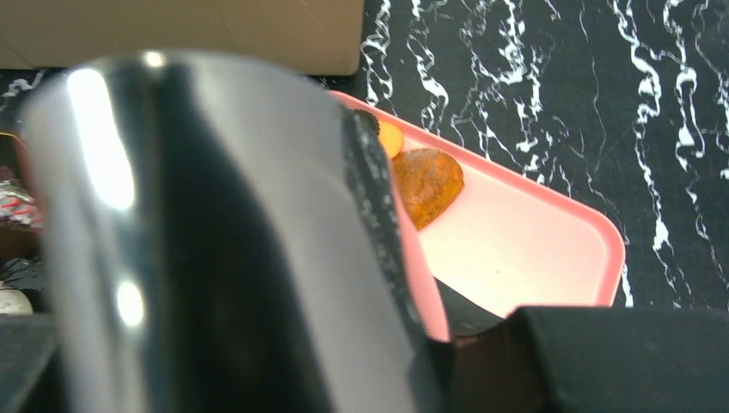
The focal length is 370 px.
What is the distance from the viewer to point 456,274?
11.88 inches

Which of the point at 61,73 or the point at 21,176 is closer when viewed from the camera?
the point at 21,176

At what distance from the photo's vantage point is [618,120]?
0.36 meters

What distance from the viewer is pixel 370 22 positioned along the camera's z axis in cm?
39.0

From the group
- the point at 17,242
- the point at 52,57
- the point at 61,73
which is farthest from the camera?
the point at 61,73

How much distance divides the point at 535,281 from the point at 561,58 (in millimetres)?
239

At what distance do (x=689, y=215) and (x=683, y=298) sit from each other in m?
0.08

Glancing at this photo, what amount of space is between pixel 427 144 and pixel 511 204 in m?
0.09

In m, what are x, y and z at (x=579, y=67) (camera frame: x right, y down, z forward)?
(0.220, -0.146, 0.379)

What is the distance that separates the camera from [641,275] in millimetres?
308

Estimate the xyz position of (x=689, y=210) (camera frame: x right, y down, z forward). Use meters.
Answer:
(0.290, 0.000, 0.329)

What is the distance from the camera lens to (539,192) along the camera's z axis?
12.73 inches

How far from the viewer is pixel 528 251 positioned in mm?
311

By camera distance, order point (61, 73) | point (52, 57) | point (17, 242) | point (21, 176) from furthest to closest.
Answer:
point (61, 73), point (52, 57), point (21, 176), point (17, 242)

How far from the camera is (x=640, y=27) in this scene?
0.40 m

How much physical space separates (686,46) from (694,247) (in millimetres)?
226

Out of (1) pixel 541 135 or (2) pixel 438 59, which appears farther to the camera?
(2) pixel 438 59

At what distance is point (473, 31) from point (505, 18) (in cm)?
4.1

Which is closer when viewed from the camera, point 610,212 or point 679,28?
point 610,212

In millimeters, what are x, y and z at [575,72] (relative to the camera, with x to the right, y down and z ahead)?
(214, -140, 376)

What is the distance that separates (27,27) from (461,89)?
14.63 inches

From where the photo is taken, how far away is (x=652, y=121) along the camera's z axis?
0.36 metres

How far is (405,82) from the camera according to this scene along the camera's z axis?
14.43 inches
